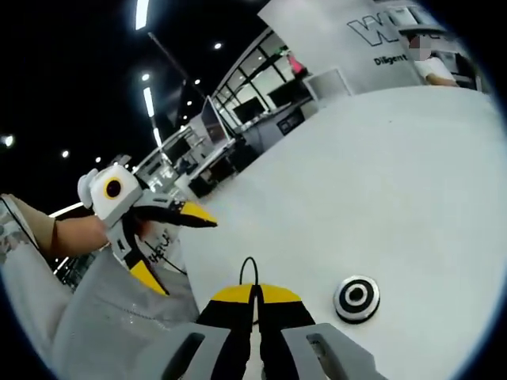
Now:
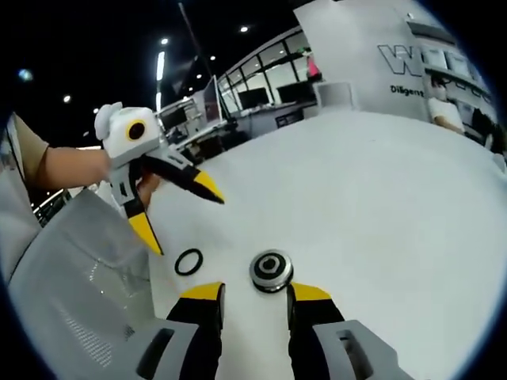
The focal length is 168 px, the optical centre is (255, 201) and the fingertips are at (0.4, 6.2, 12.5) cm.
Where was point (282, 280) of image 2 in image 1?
[373, 306]
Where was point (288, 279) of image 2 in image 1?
[376, 303]
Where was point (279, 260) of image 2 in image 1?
[366, 288]
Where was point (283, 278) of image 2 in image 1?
[373, 306]
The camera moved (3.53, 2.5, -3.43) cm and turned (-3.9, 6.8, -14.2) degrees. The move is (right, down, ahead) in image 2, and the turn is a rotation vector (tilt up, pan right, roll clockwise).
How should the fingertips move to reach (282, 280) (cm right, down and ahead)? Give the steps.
Match in image 1: (373, 306)
Lens distortion: too large to triangulate
Estimated depth ≈ 13.9 cm
Right of the camera ≈ 2.5 cm
Down from the camera ≈ 7.2 cm
From the fingertips = (right, down, depth) - fingertips = (2.5, 7.2, 13.9) - (0.4, 6.2, 12.5) = (2.1, 1.0, 1.4) cm
If I closed now, would that point be between the fingertips? maybe
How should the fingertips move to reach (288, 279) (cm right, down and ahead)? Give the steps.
Match in image 1: (376, 303)
Lens distortion: too large to triangulate
Estimated depth ≈ 14.4 cm
Right of the camera ≈ 3.1 cm
Down from the camera ≈ 7.4 cm
From the fingertips = (right, down, depth) - fingertips = (3.1, 7.4, 14.4) - (0.4, 6.2, 12.5) = (2.7, 1.2, 1.9) cm
If I closed now, would that point be between the fingertips? no
